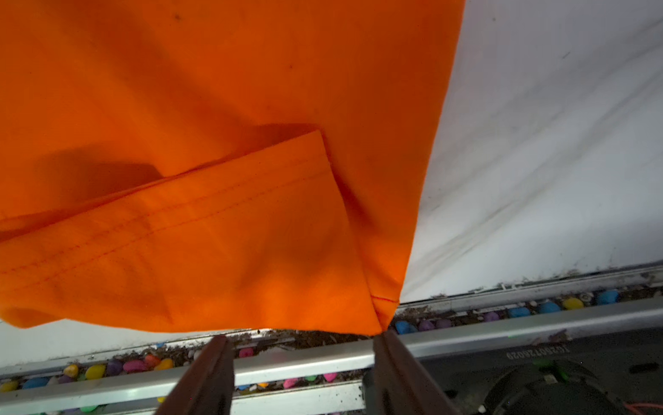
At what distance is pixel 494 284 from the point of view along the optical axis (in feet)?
0.563

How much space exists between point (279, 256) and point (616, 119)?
6.67 inches

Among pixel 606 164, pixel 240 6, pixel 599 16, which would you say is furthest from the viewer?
pixel 606 164

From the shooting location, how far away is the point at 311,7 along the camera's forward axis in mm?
109

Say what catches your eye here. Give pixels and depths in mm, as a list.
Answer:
- dark base plate (605, 348): 186 mm

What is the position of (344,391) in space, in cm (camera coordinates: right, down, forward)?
(0.7, 11.2, 19.8)

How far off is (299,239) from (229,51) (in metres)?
0.083

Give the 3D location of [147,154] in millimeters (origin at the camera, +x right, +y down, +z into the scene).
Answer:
(-82, -22, 118)

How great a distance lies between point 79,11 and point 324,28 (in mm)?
98

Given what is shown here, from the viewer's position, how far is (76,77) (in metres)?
0.105

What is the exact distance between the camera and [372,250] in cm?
15.4

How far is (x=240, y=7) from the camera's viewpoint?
0.344 ft

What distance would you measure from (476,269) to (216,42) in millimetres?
166

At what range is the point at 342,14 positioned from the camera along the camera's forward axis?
0.367 ft

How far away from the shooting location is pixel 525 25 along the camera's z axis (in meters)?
0.128

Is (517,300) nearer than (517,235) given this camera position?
No

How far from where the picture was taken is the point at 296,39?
11.1 cm

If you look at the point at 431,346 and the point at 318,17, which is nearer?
the point at 318,17
